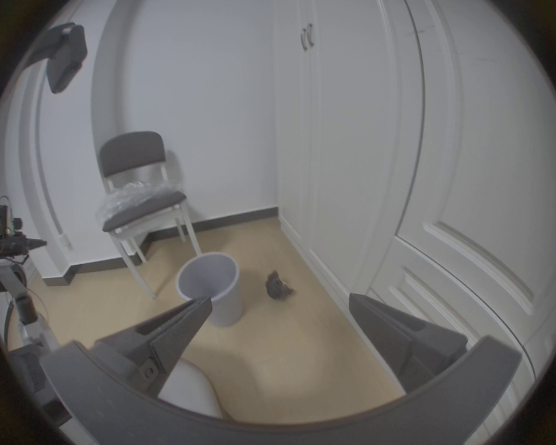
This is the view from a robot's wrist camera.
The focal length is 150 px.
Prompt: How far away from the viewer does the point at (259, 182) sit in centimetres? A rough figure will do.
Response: 113 cm

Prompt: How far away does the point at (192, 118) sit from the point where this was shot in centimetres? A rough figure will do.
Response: 76 cm

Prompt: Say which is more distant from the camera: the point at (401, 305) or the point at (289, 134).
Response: the point at (289, 134)

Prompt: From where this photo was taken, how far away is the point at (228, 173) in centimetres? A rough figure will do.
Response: 102 cm

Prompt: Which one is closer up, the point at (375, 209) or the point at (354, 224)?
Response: the point at (375, 209)

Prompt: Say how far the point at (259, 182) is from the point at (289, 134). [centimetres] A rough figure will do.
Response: 52 cm

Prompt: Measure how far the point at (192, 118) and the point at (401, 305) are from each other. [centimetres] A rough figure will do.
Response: 132 cm

